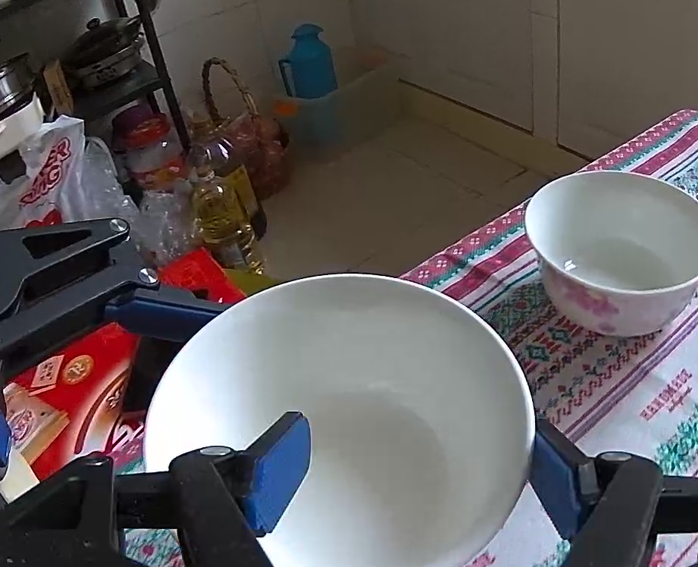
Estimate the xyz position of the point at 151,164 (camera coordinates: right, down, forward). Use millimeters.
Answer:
(-506, -301, 1356)

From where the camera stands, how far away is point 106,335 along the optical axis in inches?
23.39

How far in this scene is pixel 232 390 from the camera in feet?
0.56

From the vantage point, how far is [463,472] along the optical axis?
0.15m

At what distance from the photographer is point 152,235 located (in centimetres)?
114.4

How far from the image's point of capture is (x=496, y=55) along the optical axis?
4.324 ft

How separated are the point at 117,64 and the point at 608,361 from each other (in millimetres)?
1374

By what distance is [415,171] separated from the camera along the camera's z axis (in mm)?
1498

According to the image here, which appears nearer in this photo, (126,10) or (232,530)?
(232,530)

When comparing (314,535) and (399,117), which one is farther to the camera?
(399,117)

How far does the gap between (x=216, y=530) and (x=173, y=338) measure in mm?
119

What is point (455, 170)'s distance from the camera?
1.47 m

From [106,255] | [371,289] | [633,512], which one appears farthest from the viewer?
[106,255]

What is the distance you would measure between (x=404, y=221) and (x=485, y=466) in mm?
1231

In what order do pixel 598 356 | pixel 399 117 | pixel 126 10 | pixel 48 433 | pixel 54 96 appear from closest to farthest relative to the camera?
pixel 598 356, pixel 48 433, pixel 54 96, pixel 126 10, pixel 399 117

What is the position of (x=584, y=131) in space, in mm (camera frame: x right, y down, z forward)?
(535, -356, 1192)

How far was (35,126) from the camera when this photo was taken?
3.586ft

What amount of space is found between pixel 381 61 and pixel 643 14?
958mm

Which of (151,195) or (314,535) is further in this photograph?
(151,195)

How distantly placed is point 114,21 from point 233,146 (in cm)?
48.4

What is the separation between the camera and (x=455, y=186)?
141.8 cm

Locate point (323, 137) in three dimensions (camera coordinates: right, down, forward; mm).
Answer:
(-77, -416, 1586)

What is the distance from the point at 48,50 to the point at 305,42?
28.87 inches
